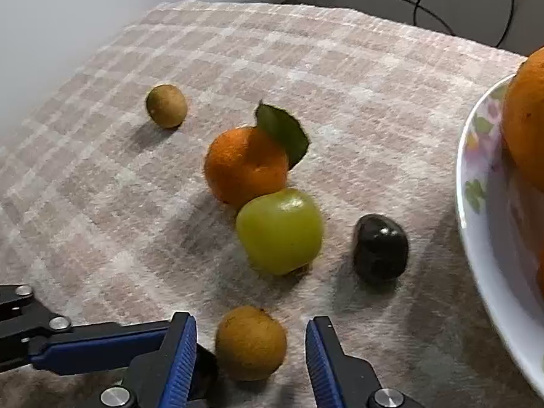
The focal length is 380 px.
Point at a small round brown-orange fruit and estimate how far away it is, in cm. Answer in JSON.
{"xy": [250, 343], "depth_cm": 12.1}
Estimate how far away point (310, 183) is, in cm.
17.7
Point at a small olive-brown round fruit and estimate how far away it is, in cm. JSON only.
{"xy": [167, 105], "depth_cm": 22.0}
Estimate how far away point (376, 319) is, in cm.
13.3
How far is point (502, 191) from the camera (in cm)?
12.0
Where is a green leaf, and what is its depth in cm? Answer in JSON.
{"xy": [284, 134], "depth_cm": 15.7}
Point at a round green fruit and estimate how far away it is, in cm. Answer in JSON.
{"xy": [278, 232], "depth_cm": 13.9}
